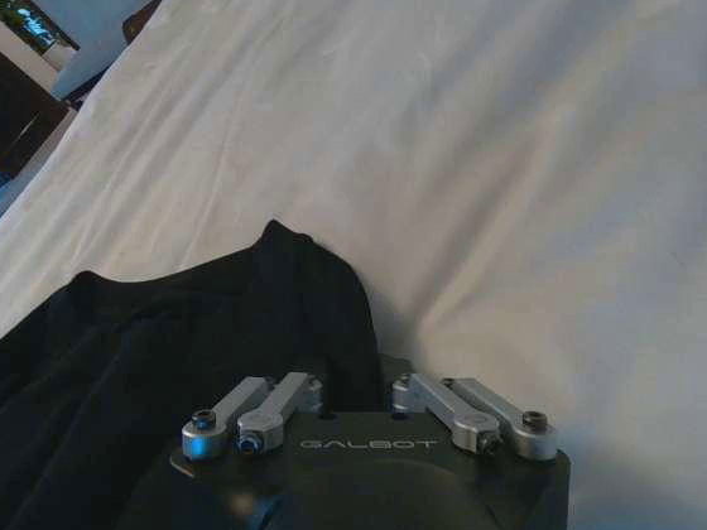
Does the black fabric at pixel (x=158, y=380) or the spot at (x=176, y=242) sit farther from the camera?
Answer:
the spot at (x=176, y=242)
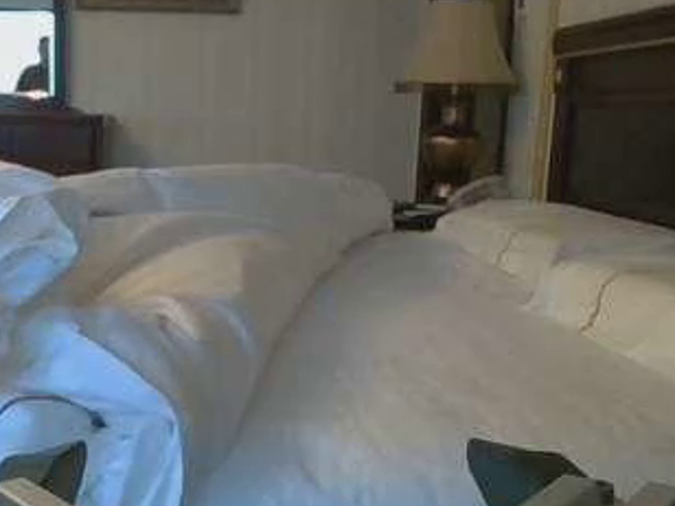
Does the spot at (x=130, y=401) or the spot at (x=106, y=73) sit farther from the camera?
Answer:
the spot at (x=106, y=73)
